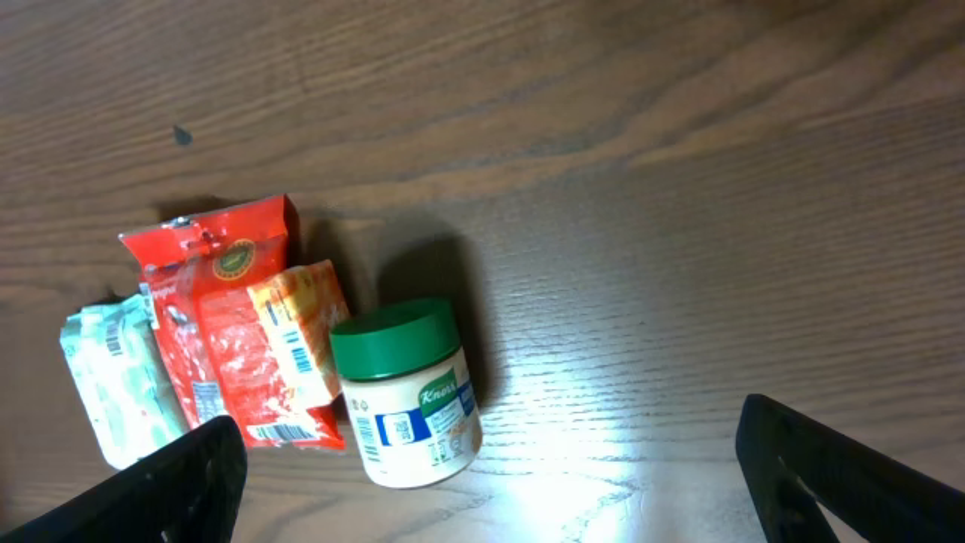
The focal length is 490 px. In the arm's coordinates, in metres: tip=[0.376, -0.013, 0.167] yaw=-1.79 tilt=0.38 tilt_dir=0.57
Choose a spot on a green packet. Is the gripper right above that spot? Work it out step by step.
Green packet: pixel (109, 346)
Where the gripper would land: (569, 282)
Error right in the image ≈ -0.312 m
Error up in the image ≈ -0.059 m
Image right, in the arm's axes = (cos(yaw), sin(yaw)) = (cos(-1.79), sin(-1.79)) = (-0.217, -0.976)
Image up, in the arm's axes = (-sin(yaw), cos(yaw)) = (0.976, -0.217)
Move = error right × image right + error up × image up = -0.312 × (-0.217, -0.976) + (-0.059) × (0.976, -0.217) = (0.010, 0.317) m
Goal = tip + move = (0.376, -0.013) + (0.010, 0.317) = (0.386, 0.304) m
Distance to move = √(0.010² + 0.317²) = 0.317 m
Lined up (within 0.02 m)? 0.317 ≥ 0.02, so no
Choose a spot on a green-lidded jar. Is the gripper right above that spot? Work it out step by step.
Green-lidded jar: pixel (397, 346)
Where the gripper would land: (569, 282)
Error right in the image ≈ -0.075 m
Error up in the image ≈ -0.024 m
Image right, in the arm's axes = (cos(yaw), sin(yaw)) = (cos(-1.79), sin(-1.79)) = (-0.217, -0.976)
Image up, in the arm's axes = (-sin(yaw), cos(yaw)) = (0.976, -0.217)
Move = error right × image right + error up × image up = -0.075 × (-0.217, -0.976) + (-0.024) × (0.976, -0.217) = (-0.007, 0.078) m
Goal = tip + move = (0.376, -0.013) + (-0.007, 0.078) = (0.369, 0.065) m
Distance to move = √((-0.007)² + 0.078²) = 0.078 m
Lined up (within 0.02 m)? 0.078 ≥ 0.02, so no
